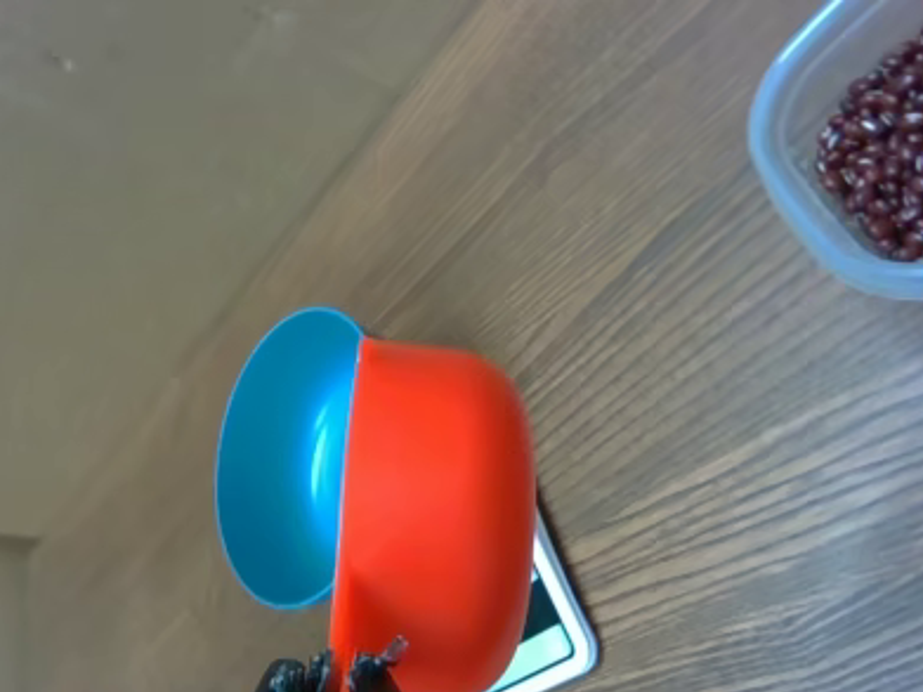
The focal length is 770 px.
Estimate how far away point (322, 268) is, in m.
0.620
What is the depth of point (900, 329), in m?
0.294
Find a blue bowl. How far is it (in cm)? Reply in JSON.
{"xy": [284, 435], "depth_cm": 49.7}
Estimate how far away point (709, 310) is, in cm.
35.7
